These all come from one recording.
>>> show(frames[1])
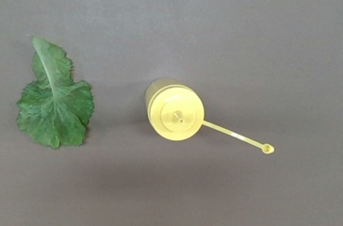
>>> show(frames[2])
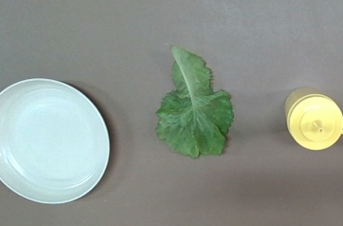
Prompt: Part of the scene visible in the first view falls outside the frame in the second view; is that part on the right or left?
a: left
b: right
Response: b

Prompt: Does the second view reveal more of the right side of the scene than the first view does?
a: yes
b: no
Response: b

